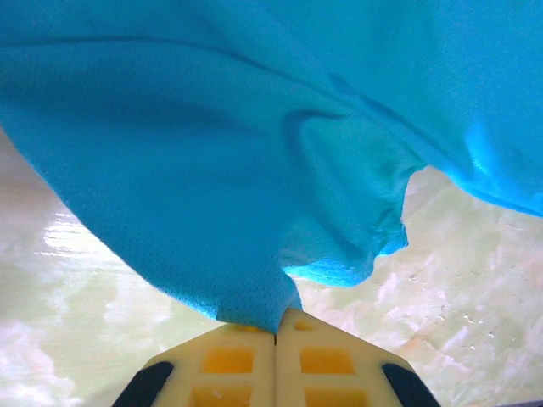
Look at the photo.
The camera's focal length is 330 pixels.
In terms of distance to the camera, which is greater: the teal-green t-shirt at column 213, row 127 or the pale tabletop at column 475, row 289?
1. the pale tabletop
2. the teal-green t-shirt
Answer: 1. the pale tabletop
Along the viewing direction, how far away is the point at column 79, row 92?
1. 6.1 centimeters
2. 10.2 centimeters
Answer: 2. 10.2 centimeters
Camera-to-point at column 281, row 44 range?
1. 11.9 centimeters
2. 5.9 centimeters
Answer: 1. 11.9 centimeters
I'd like the distance from the camera to the point at column 524, row 270.
1. 23.3 centimeters
2. 15.6 centimeters
Answer: 1. 23.3 centimeters
The point at column 181, row 159 is it farther from camera than the point at column 156, row 338?
1. No
2. Yes
Answer: 1. No
Depth reading at the point at column 382, row 120?
1. 6.2 centimeters
2. 4.1 centimeters
3. 14.2 centimeters
4. 9.4 centimeters
Answer: 3. 14.2 centimeters
Estimate the camera's range to the point at column 288, row 150.
1. 9.1 centimeters
2. 12.9 centimeters
Answer: 2. 12.9 centimeters
Distance between the pale tabletop at column 475, row 289 and the teal-green t-shirt at column 213, row 127 please
1. 20.7 centimeters
2. 11.0 centimeters
3. 73.0 centimeters
4. 38.9 centimeters
Answer: 1. 20.7 centimeters
